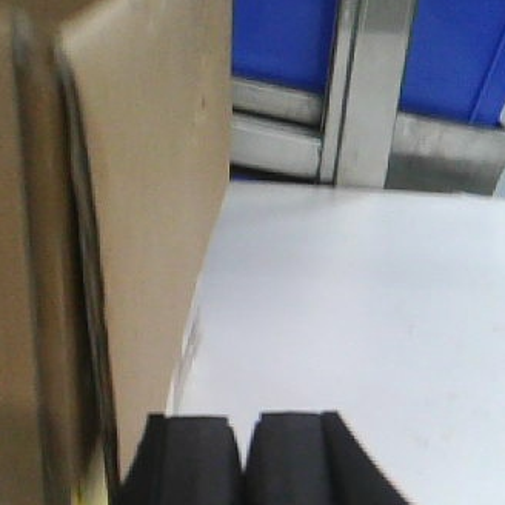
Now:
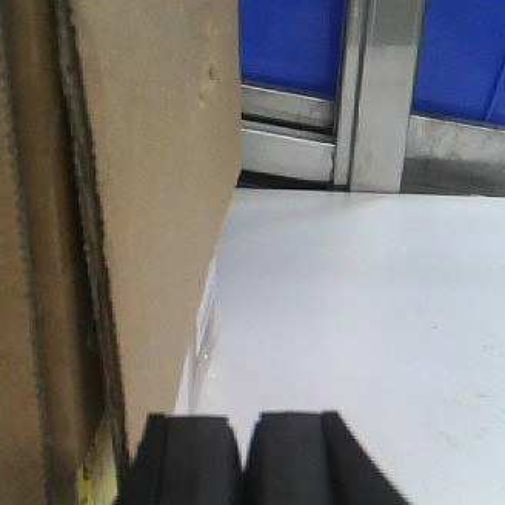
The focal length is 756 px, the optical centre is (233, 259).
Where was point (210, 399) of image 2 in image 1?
[193, 394]
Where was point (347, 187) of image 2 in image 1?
[332, 182]
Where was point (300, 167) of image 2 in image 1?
[288, 161]
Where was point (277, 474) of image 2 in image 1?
on the gripper
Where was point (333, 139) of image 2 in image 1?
[320, 135]
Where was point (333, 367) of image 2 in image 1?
[314, 366]
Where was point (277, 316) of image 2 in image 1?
[263, 314]
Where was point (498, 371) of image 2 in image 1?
[469, 373]
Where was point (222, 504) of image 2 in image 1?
on the gripper
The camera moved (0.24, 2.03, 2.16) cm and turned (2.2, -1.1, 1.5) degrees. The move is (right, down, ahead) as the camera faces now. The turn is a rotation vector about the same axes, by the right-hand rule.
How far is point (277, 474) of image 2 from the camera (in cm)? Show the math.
Match in image 1: it moves with the camera, so can't triangulate
Depth by eye ≈ 9.2 cm
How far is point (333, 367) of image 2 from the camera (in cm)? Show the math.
Match in image 1: (314, 366)
Lens distortion: small
Without the rotation = (314, 366) rotated by (-2.2, 1.1, -1.5) degrees = (332, 394)
Disparity in y = 394 - 367 = 27 px
Pixels from centre = 394 - 259 = 135 px
Depth = (focal length * move down - pixels from centre * move ahead) / disparity = (756 * 2.03 - 135 * 2.16) / 27 = (1534.68 - 291.6) / 27 = 1243.08 / 27 = 46.0 cm
